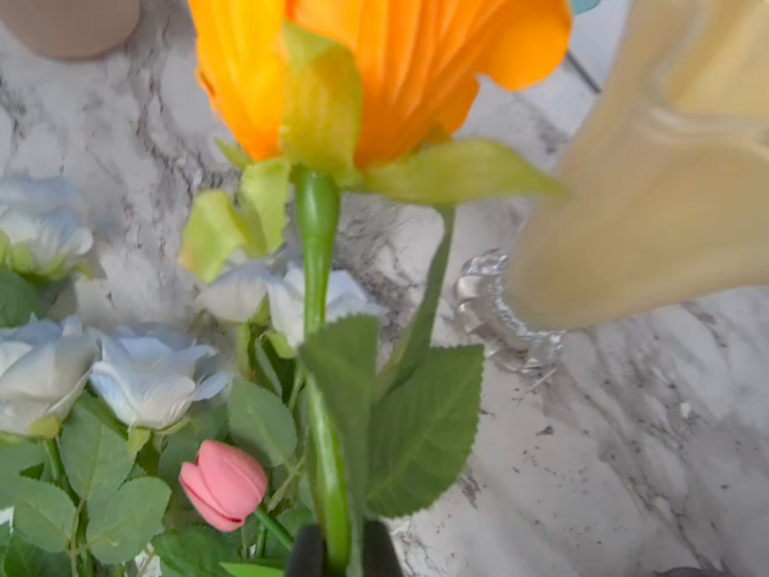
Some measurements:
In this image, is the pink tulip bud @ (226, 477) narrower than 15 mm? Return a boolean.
false
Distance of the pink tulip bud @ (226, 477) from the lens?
8.8 in
